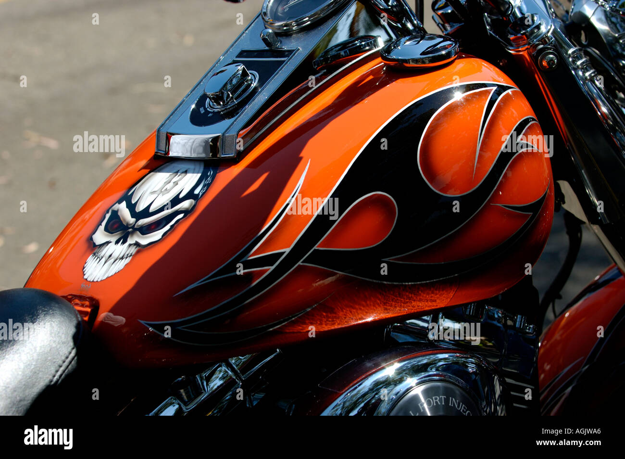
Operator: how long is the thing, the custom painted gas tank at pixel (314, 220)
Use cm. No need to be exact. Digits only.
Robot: 55
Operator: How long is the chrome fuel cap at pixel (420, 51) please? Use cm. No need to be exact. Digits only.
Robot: 8
